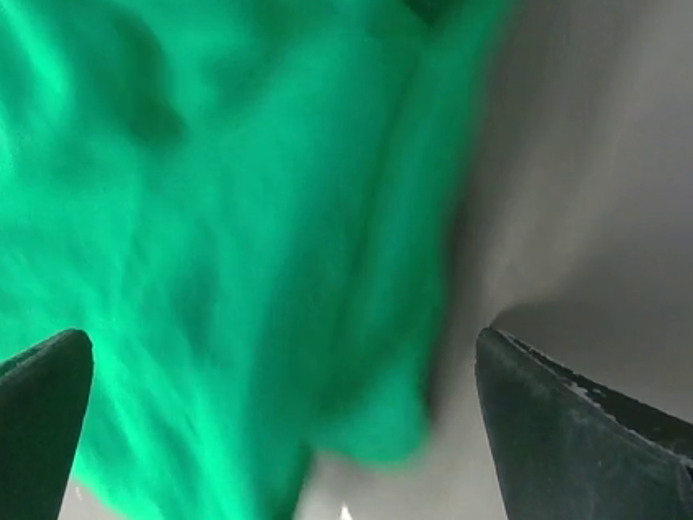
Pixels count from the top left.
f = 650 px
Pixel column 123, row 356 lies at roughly 0.158 m from the camera.
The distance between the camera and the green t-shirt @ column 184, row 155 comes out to 0.134 m.
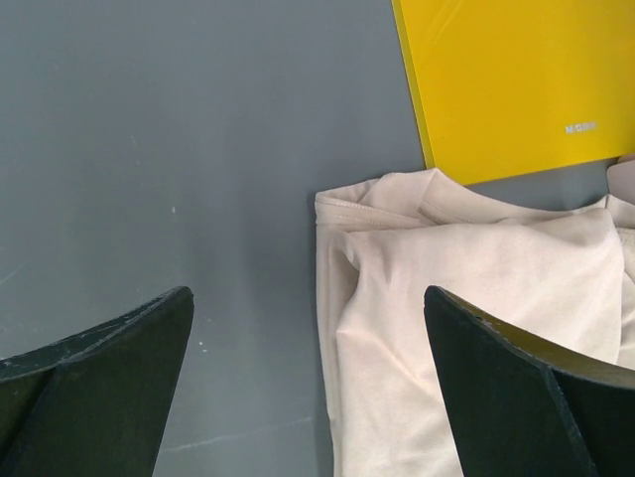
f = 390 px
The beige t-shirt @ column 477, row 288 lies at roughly 0.227 m from the camera.
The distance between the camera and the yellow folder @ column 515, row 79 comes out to 0.285 m.
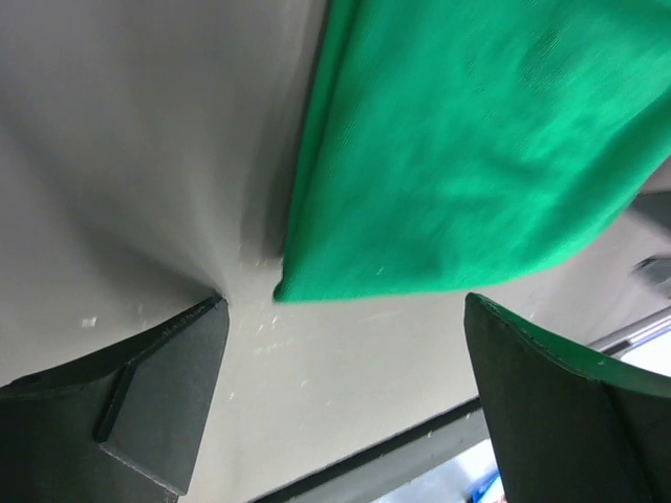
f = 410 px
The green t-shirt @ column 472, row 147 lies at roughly 0.135 m from the camera.
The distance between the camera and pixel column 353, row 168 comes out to 0.119 m.
